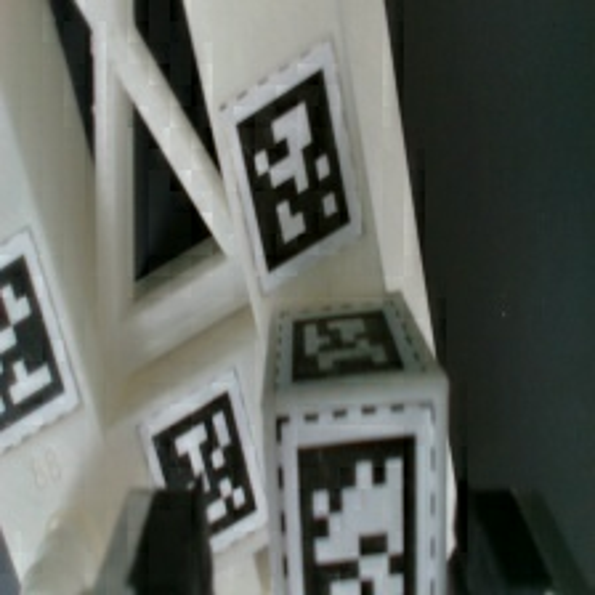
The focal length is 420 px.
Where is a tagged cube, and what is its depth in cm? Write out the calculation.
Position in the image: (354, 405)
Endpoints: (266, 444), (444, 444)
Size in pixels = 444 − 266 = 178 px
Actual size ≈ 3.0 cm
Depth = focal length × actual size / size in pixels = 420 × 3.0 / 178 = 7.1 cm
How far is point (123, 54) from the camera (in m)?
0.095
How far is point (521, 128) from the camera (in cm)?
18.7
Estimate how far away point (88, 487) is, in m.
0.101
